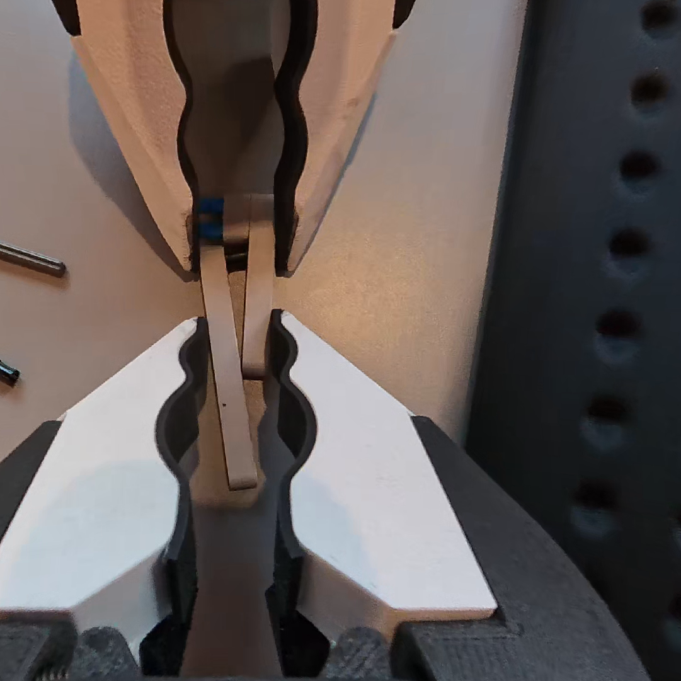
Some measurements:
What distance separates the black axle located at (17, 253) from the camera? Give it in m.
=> 0.142m, roughly.
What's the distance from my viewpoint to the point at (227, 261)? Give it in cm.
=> Approximately 15.0cm.
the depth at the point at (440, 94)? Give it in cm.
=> 17.3cm from the camera.
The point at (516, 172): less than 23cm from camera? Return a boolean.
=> True
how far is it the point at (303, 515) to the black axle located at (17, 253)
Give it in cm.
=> Somewhere around 12.8cm.
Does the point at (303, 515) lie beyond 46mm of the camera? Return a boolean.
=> True
